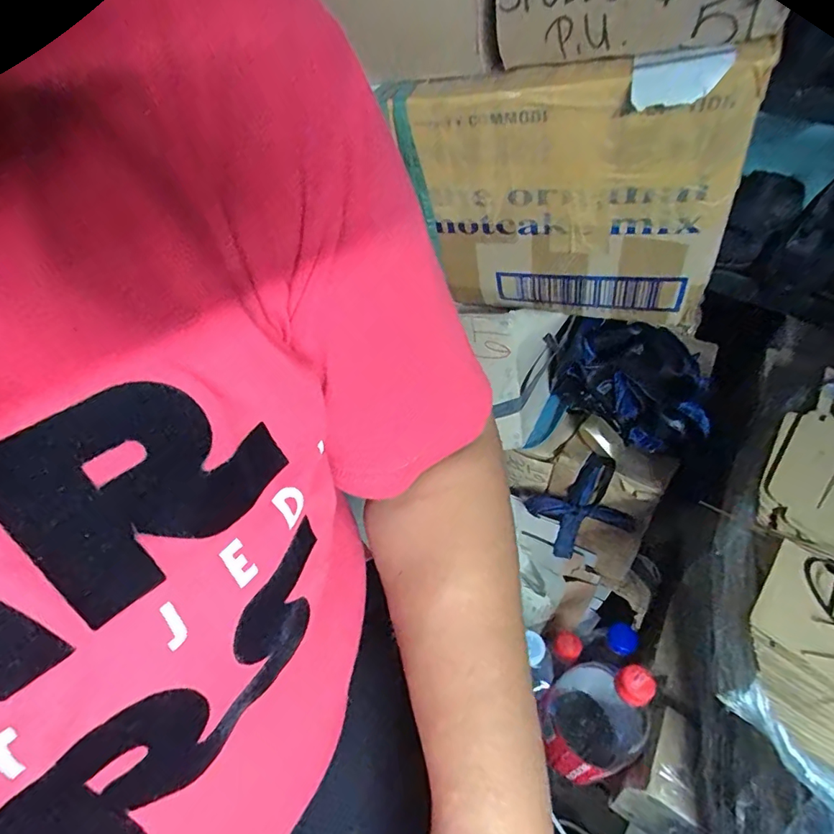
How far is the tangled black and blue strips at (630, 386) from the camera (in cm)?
51.7
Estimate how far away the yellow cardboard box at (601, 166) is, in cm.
39.7
